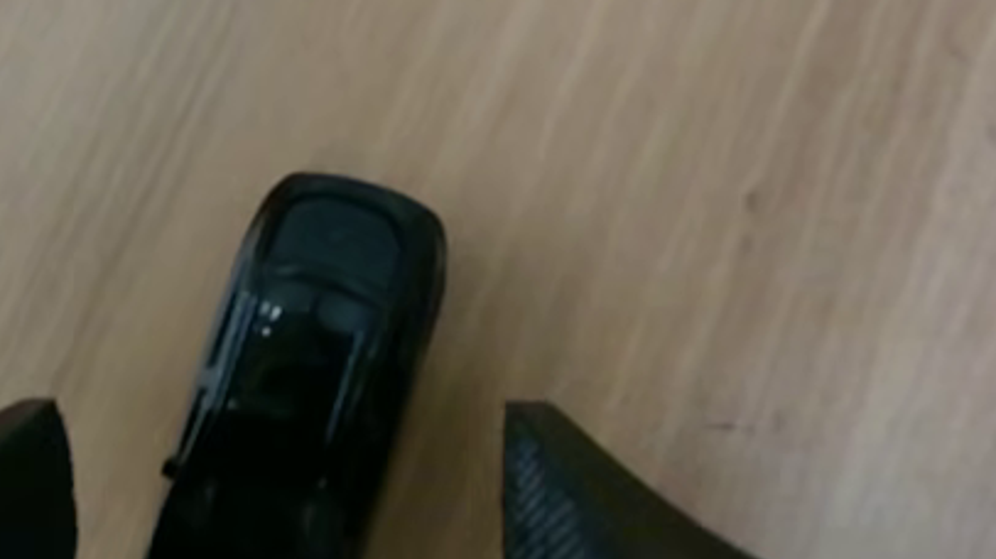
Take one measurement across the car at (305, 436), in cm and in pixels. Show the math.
True span ≈ 2.6 cm
Edge pixels: (192, 401), (386, 462)
Span in pixels = sqrt((386 - 192)^2 + (462 - 401)^2) = 203 px
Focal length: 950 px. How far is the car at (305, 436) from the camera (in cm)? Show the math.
Depth = focal length * true span / span in pixels = 950 * 2.6 / 203 = 12.2 cm
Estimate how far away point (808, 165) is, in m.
0.140
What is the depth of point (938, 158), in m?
0.139
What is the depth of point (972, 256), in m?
0.136
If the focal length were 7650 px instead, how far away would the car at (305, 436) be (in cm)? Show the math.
Depth = focal length * true span / span in pixels = 7650 * 2.6 / 203 = 98.0 cm
